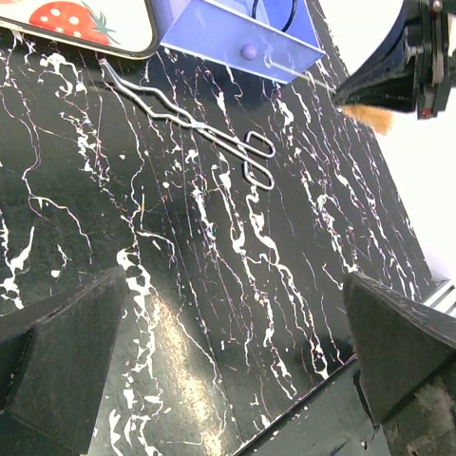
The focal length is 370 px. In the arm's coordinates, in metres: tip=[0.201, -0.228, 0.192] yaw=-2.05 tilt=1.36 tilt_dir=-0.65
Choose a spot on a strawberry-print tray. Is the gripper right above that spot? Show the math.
Strawberry-print tray: pixel (118, 28)
Where the gripper would land: (84, 334)
Gap right in the image ≈ -0.027 m (as if seen from straight overhead; perspective puts the point's pixel right of the landing spot)
Gap up in the image ≈ 0.307 m
Image right, in the arm's axes = (cos(yaw), sin(yaw)) = (cos(-2.05), sin(-2.05)) = (-0.461, -0.887)
Image up, in the arm's axes = (-sin(yaw), cos(yaw)) = (0.887, -0.461)
Move = gap right * image right + gap up * image up = -0.027 * (-0.461, -0.887) + 0.307 * (0.887, -0.461) = (0.285, -0.118) m
Goal = tip + move = (0.201, -0.228) + (0.285, -0.118) = (0.486, -0.346) m
Length of the move = sqrt(0.285^2 + (-0.118)^2) = 0.308 m
Lined up (within 0.02 m)? 0.308 >= 0.02, so no
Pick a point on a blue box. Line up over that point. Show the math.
Blue box: pixel (217, 30)
Where the gripper would land: (84, 334)
Gap right in the image ≈ 0.069 m
Gap up in the image ≈ 0.342 m
Image right, in the arm's axes = (cos(yaw), sin(yaw)) = (cos(-2.05), sin(-2.05)) = (-0.461, -0.887)
Image up, in the arm's axes = (-sin(yaw), cos(yaw)) = (0.887, -0.461)
Move = gap right * image right + gap up * image up = 0.069 * (-0.461, -0.887) + 0.342 * (0.887, -0.461) = (0.272, -0.219) m
Goal = tip + move = (0.201, -0.228) + (0.272, -0.219) = (0.473, -0.447) m
Length of the move = sqrt(0.272^2 + (-0.219)^2) = 0.349 m
Lined up to begin with (within 0.02 m)? 0.349 >= 0.02, so no
